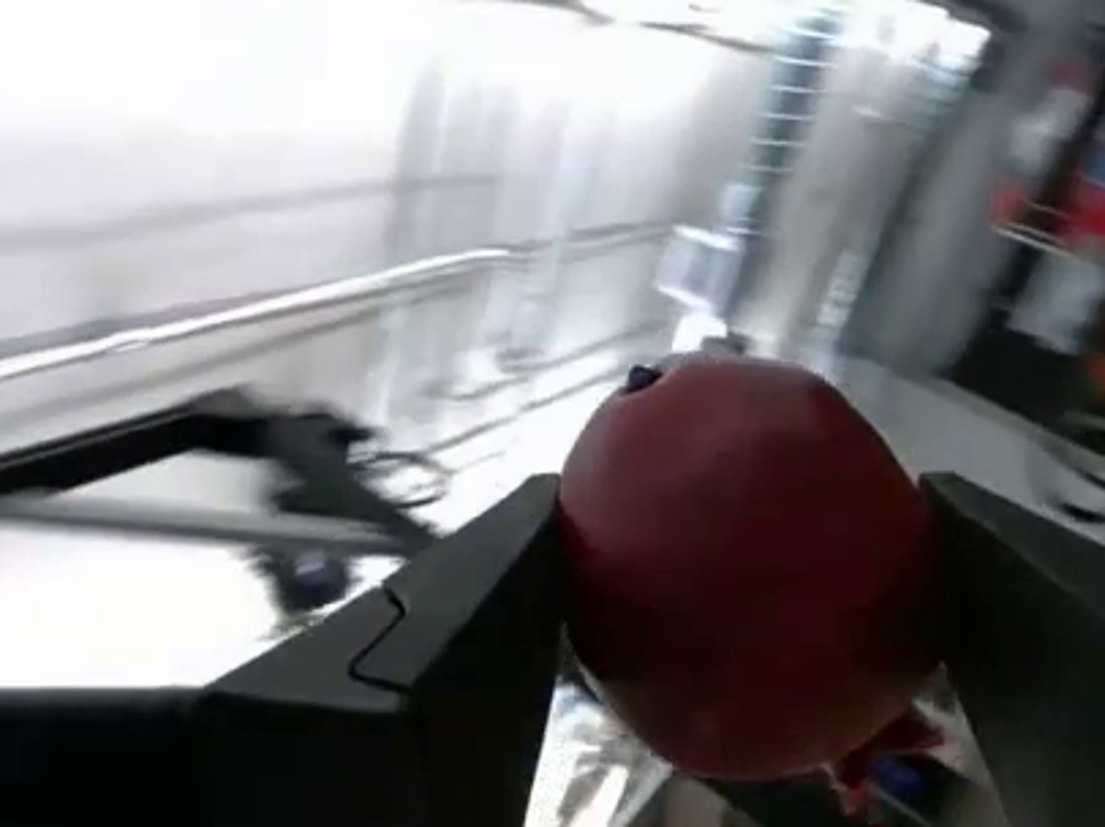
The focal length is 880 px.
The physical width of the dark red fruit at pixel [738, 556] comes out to 40 millimetres.
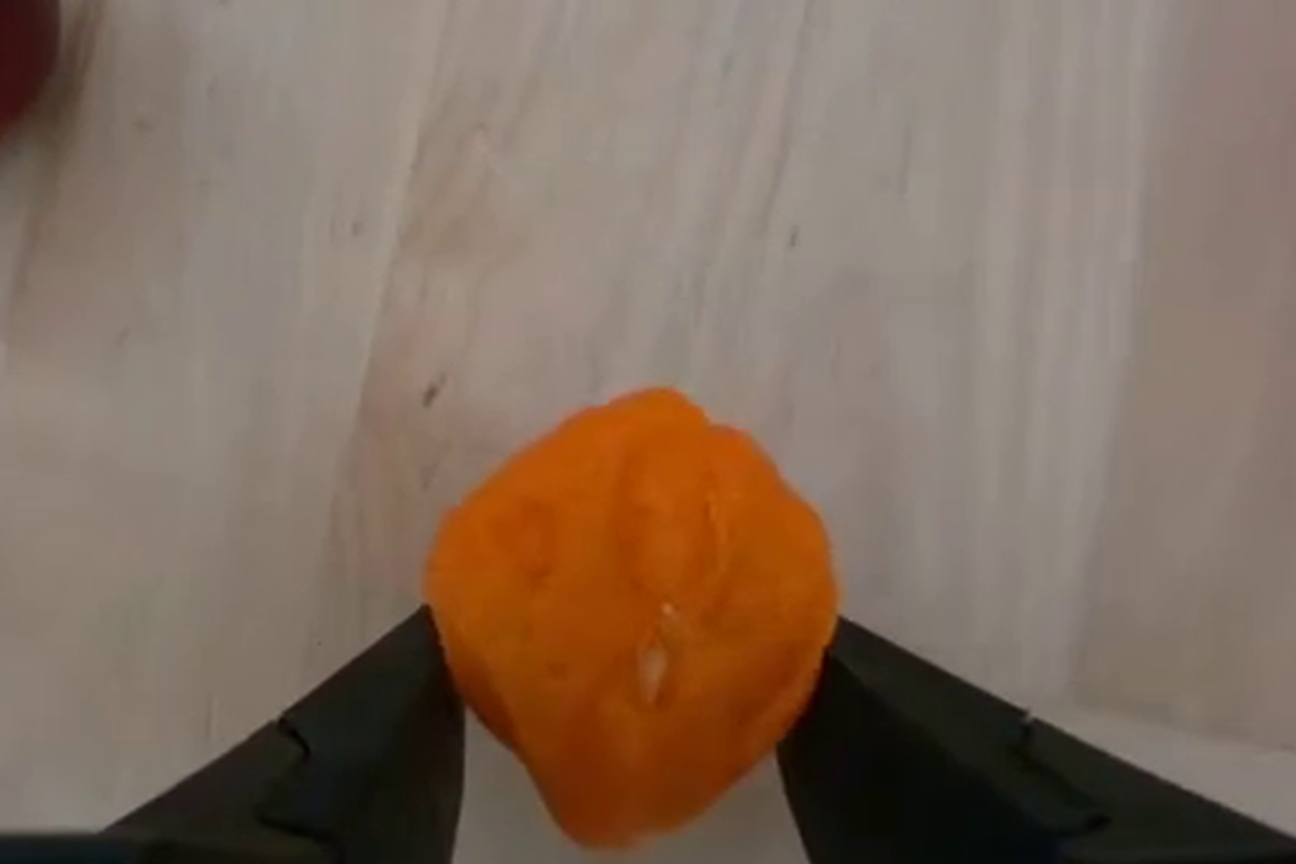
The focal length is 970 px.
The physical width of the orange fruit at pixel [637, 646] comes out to 36 millimetres.
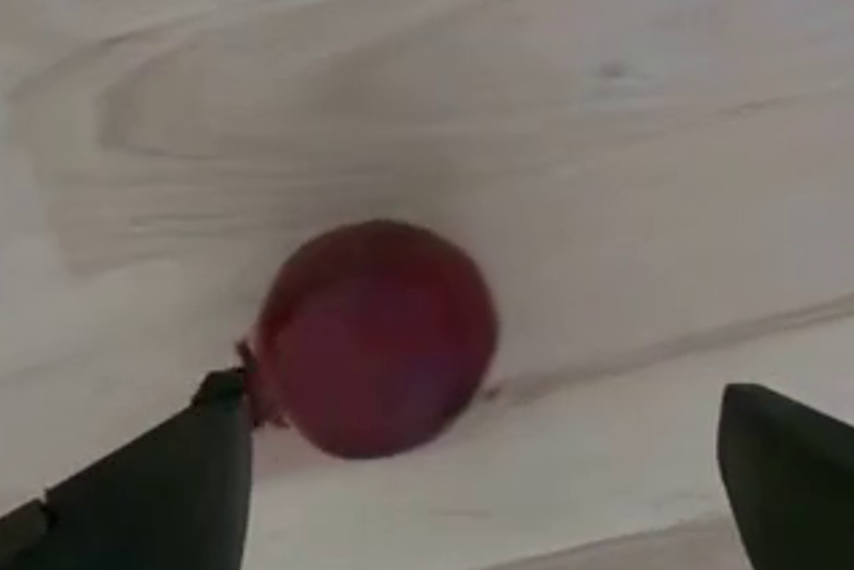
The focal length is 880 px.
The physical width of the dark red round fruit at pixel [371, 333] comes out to 42 millimetres.
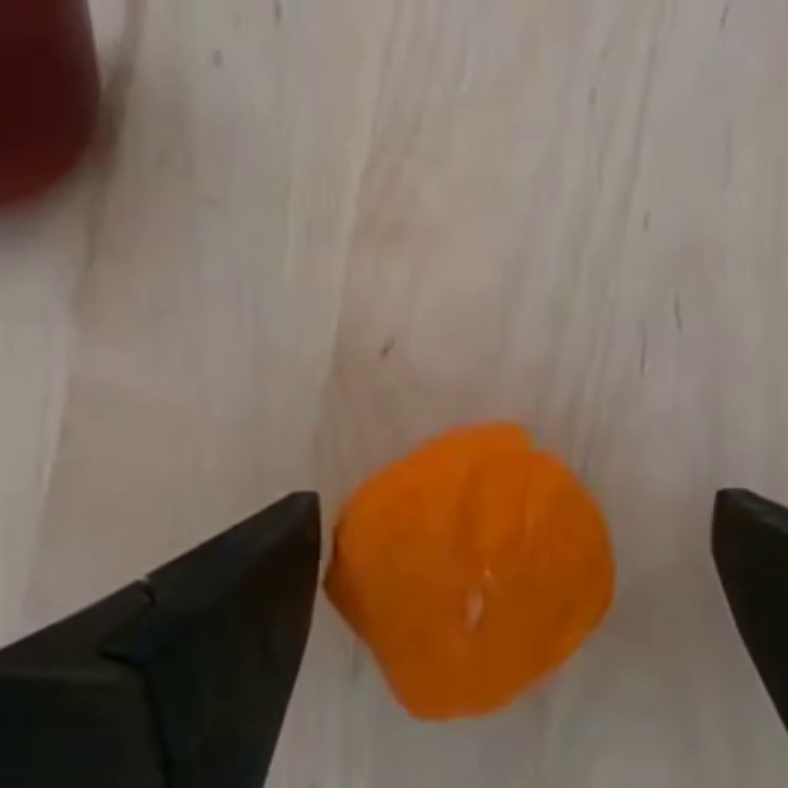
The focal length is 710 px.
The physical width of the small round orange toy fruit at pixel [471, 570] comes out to 37 millimetres.
